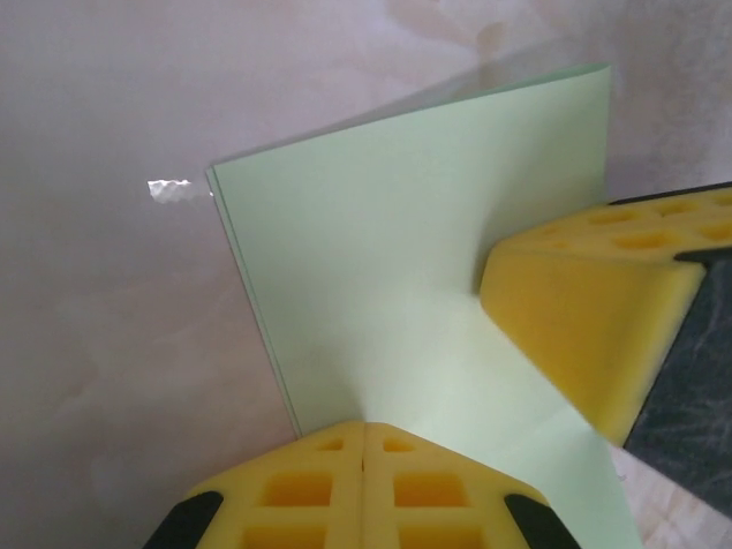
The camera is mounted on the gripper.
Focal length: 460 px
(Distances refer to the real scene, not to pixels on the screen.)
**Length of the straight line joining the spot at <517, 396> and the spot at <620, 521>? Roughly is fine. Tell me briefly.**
The distance is about 109 mm.

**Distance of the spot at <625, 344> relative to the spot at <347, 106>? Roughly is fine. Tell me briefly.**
53 mm or so.

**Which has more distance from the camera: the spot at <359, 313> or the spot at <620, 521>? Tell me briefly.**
That's the spot at <620, 521>.

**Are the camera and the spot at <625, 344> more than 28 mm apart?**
Yes.

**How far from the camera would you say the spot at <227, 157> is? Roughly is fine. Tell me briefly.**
Estimated at 60 mm.

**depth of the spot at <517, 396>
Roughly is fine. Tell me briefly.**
It's roughly 113 mm from the lens.

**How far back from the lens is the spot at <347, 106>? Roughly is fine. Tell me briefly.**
Around 69 mm.

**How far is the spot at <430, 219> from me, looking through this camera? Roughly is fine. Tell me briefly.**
84 mm from the camera.

